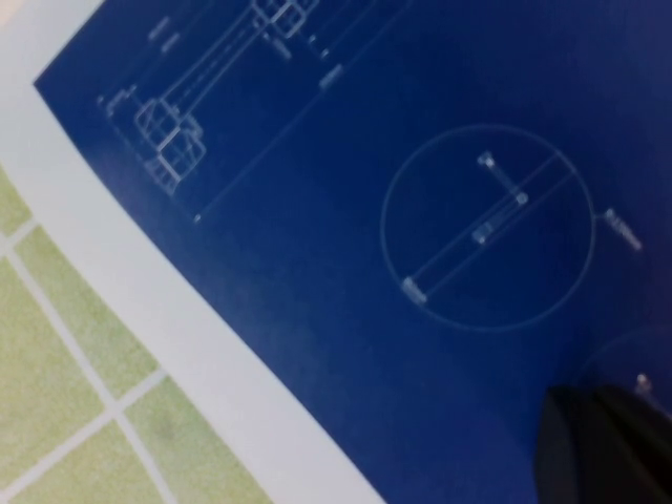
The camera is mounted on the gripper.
> Judging from the image, how far is the spot at x=519, y=57 from the blue page at x=420, y=210 (inches)?
1.3 inches
> What's the z-distance of the blue page at x=420, y=210 from the camera (inches)?
4.8 inches
> what depth is the spot at x=234, y=420 at
(in inches)
5.5 inches
> The spot at x=403, y=329: more than 2 inches from the lens or not? Reply YES or NO.
YES
> Given the spot at x=519, y=57 and the spot at x=50, y=457, return the one closer to the camera.
the spot at x=519, y=57
> What's the as-the-crow-flies distance from the spot at x=50, y=457 to the spot at x=252, y=345 (inches)?
2.4 inches
